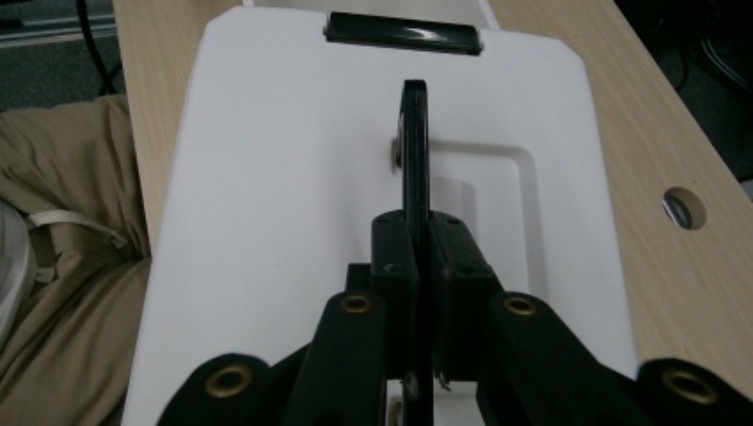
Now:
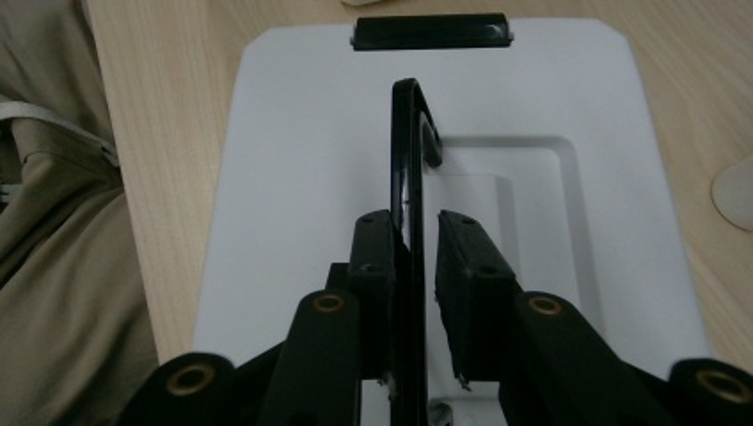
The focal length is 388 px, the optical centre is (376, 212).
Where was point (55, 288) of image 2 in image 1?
[79, 354]
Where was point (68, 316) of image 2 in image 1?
[89, 376]
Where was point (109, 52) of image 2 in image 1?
[153, 216]
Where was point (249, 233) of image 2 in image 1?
hidden
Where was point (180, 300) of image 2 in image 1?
hidden
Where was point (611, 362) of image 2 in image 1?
on the gripper
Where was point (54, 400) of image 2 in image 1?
out of view
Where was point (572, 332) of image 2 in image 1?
on the gripper
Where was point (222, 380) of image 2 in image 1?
on the gripper
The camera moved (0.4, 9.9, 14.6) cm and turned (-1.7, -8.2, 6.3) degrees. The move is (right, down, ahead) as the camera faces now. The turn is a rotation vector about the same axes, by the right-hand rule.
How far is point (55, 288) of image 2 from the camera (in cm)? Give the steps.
Same point in image 1: (79, 354)
Lens distortion: small
With the camera's turn undone = (79, 354) rotated by (1.7, 8.2, -6.3) degrees = (176, 355)
Shift in x = 176 - 55 = 121 px
Pixels from centre = 176 - 376 = -200 px
Depth = (focal length × move right - pixels from centre × move ahead) / shift = (388 × 0.4 - (-200) × 14.6) / 121 = (155.2 - (-2920)) / 121 = 3075.2 / 121 = 25.4 cm
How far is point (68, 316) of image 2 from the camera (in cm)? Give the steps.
Same point in image 1: (89, 376)
Lens distortion: small
With the camera's turn undone = (89, 376) rotated by (1.7, 8.2, -6.3) degrees = (186, 374)
Shift in x = 186 - 68 = 118 px
Pixels from centre = 186 - 376 = -190 px
Depth = (focal length × move right - pixels from centre × move ahead) / shift = (388 × 0.4 - (-190) × 14.6) / 118 = (155.2 - (-2774)) / 118 = 2929.2 / 118 = 24.8 cm
